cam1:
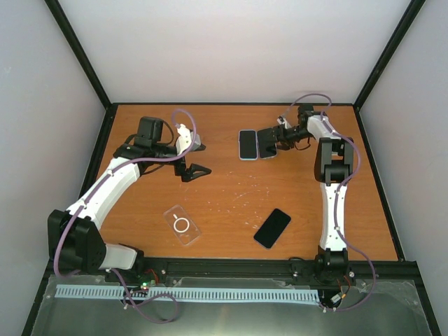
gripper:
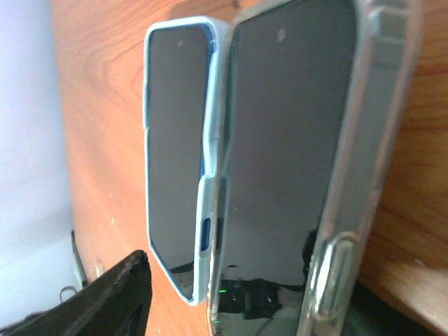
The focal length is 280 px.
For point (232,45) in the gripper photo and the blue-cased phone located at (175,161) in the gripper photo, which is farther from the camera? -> blue-cased phone located at (175,161) in the gripper photo
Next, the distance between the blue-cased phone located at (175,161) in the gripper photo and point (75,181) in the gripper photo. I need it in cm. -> 54.8
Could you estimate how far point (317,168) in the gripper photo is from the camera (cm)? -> 7.4
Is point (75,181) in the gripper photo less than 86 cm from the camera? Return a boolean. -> True
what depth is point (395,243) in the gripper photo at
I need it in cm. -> 7.3
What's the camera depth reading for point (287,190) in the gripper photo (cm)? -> 8.5
